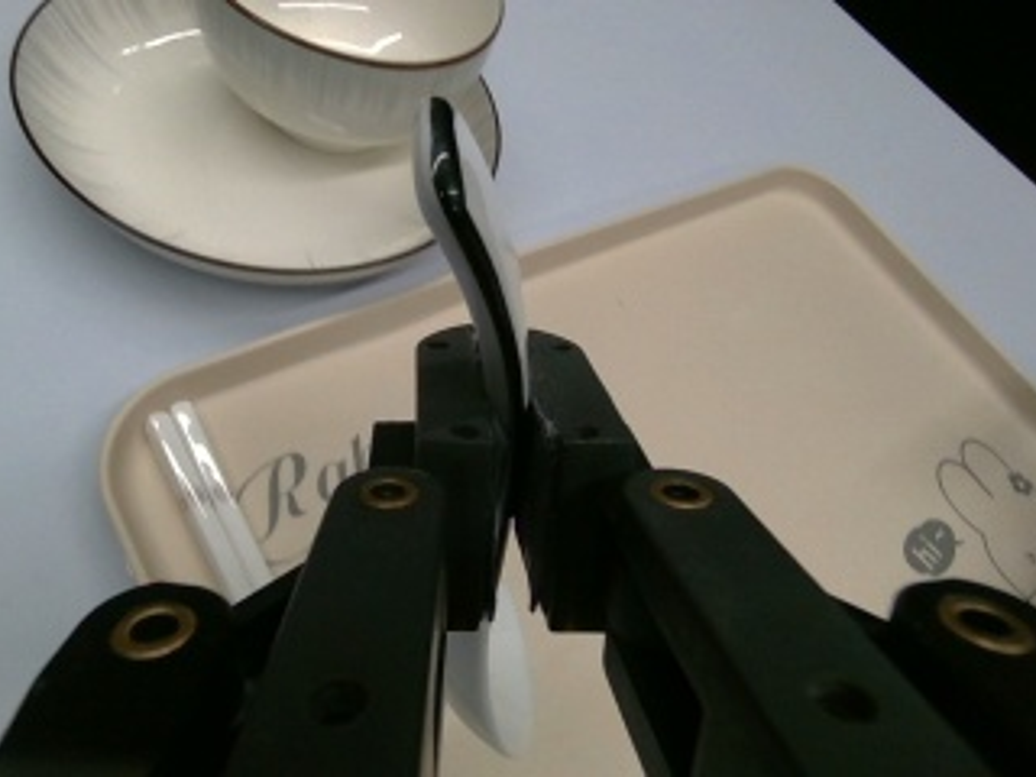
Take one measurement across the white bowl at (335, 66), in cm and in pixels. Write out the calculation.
Real span ≈ 9.0 cm
Edge pixels: (225, 76), (477, 76)
Apparent span = 477 - 225 = 252 px
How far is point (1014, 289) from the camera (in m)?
0.393
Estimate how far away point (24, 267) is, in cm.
23.9
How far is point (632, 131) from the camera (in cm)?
37.0
